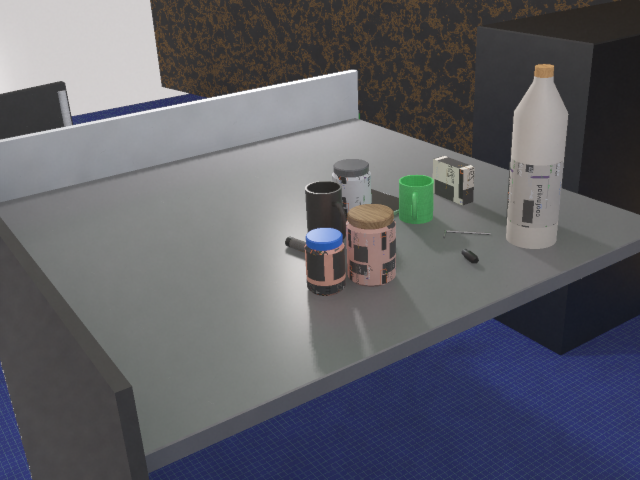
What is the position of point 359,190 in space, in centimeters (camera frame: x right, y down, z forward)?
(7.4, -9.3, 141.8)

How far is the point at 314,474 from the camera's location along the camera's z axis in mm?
2003

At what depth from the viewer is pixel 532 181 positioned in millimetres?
1273

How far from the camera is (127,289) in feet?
4.121

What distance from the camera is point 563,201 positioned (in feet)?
4.956

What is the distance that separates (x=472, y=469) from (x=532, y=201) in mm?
976

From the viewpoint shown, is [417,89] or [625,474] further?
[417,89]

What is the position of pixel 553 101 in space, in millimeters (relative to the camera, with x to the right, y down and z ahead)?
(381, -226, 1228)

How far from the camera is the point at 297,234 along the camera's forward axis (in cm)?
142.5

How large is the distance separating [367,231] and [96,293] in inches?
18.19

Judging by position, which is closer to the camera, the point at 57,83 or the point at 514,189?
the point at 514,189

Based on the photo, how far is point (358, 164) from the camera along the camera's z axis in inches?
56.30

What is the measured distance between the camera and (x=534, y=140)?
1.243m

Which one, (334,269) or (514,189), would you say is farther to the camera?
(514,189)

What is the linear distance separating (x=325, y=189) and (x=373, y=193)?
0.227 meters

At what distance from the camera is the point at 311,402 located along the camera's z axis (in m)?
2.285

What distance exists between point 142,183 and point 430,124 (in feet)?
9.376
